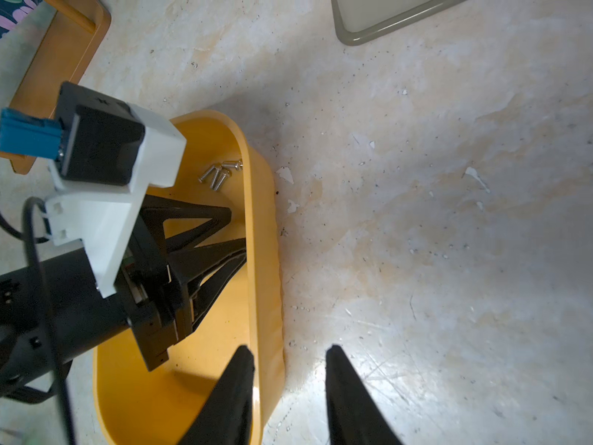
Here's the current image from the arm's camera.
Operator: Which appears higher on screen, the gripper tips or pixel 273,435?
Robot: the gripper tips
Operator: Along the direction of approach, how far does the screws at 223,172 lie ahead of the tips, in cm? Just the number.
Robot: 17.8
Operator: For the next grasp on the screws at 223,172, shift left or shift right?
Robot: left
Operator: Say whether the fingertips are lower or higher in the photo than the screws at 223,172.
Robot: lower
